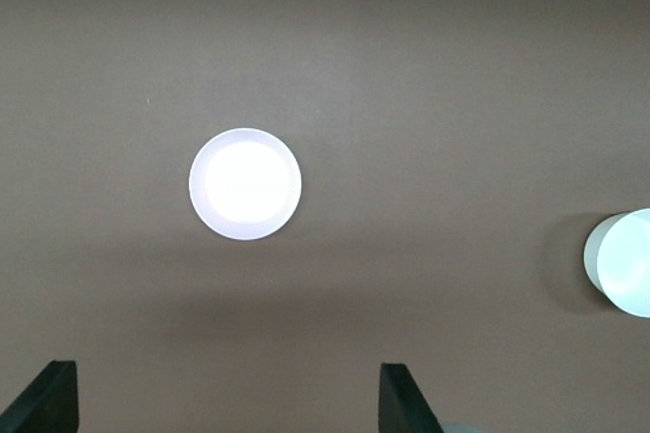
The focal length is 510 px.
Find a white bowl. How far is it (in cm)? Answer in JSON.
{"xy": [636, 263], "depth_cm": 58.1}
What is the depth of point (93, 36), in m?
0.584
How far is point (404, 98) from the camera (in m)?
0.584
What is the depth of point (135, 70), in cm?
58.5
